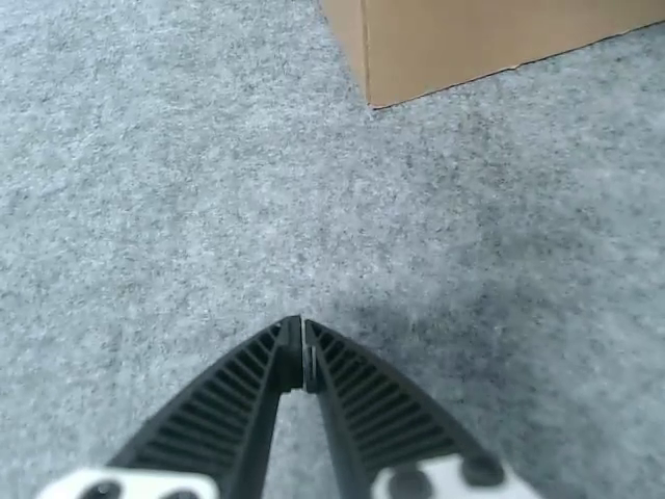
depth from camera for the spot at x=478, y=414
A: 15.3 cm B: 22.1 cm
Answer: A: 15.3 cm
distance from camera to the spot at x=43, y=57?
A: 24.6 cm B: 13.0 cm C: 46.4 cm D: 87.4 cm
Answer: A: 24.6 cm
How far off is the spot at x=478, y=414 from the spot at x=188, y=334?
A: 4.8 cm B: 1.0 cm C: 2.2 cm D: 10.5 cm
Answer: D: 10.5 cm
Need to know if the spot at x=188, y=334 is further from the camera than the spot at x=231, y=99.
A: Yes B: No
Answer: B: No
